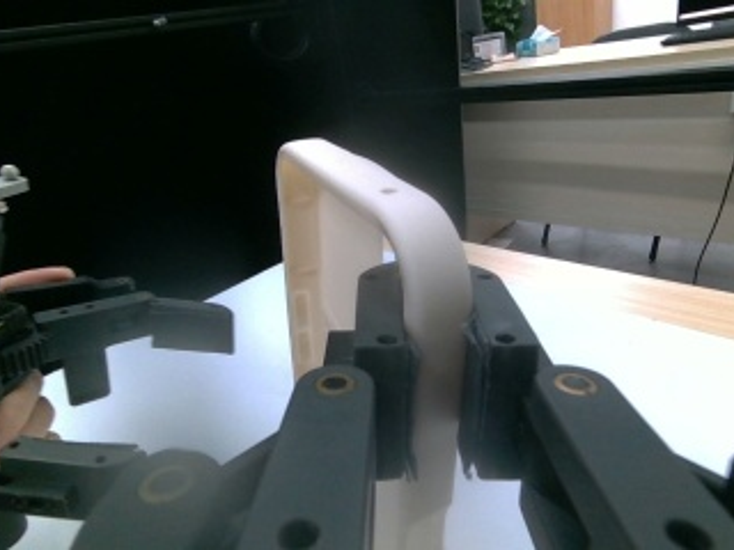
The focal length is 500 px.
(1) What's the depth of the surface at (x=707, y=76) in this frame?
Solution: ~33.9 inches
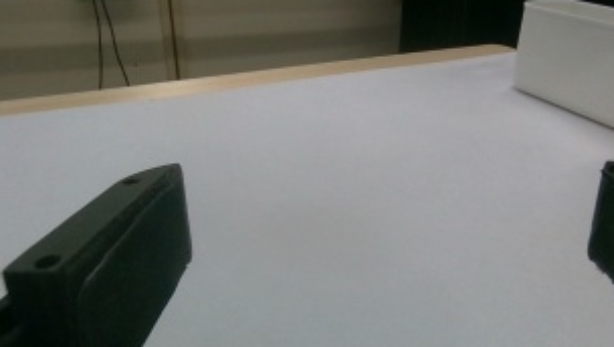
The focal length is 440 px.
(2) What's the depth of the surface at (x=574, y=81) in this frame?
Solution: ~16.0 inches
